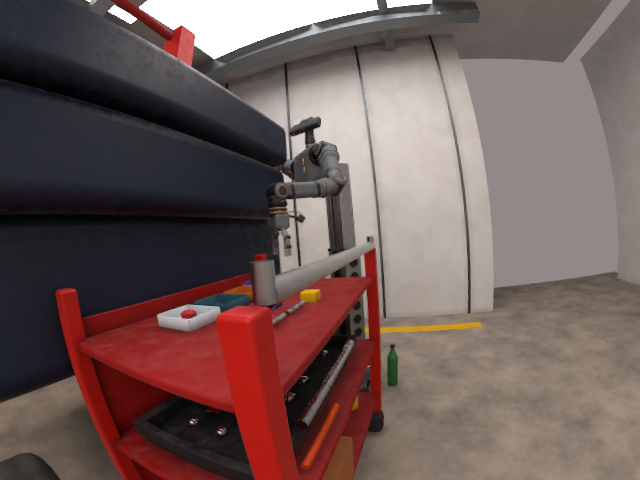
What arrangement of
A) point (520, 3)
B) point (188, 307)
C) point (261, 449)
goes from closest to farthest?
point (261, 449), point (188, 307), point (520, 3)

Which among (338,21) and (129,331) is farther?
(338,21)

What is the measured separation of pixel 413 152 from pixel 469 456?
289.9 centimetres

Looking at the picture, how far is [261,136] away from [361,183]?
204.3 cm

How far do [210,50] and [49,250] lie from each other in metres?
3.337

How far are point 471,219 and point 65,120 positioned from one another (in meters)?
3.292

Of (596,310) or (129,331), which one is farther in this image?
(596,310)

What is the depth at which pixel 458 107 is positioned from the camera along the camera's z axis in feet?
9.051

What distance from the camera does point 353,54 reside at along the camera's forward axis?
3.102m

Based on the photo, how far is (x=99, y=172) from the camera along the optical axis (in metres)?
0.543

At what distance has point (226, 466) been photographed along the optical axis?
1.355ft

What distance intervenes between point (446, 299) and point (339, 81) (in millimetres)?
2951

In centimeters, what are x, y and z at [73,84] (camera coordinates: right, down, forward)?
(-59.8, -37.7, 41.9)

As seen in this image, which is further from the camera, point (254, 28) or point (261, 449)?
point (254, 28)

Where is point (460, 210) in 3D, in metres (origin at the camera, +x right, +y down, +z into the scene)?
(1.555, -0.326, 2.838)

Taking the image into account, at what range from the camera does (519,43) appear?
253.4cm

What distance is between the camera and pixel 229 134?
3.435 feet

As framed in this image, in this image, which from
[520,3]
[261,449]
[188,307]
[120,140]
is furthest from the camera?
[520,3]

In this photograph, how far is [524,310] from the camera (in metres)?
2.516

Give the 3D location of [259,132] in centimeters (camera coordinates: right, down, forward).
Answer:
(-29.1, -51.7, 126.6)

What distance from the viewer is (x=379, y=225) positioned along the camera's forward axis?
3.114 m

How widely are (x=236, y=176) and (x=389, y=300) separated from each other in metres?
2.490

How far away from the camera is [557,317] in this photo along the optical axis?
6.811 feet
